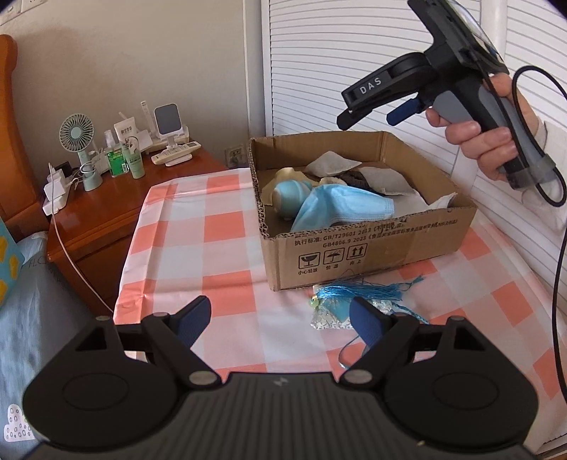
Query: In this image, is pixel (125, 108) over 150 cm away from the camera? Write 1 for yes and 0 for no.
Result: 0
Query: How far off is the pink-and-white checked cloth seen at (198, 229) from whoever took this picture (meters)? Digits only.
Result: 0.347
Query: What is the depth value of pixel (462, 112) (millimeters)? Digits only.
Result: 179
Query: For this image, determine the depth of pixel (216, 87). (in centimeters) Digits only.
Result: 81.7
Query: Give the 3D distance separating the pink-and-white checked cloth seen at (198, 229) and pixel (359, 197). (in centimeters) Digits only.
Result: 21.1
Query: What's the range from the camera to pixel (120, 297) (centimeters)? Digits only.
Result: 26.4
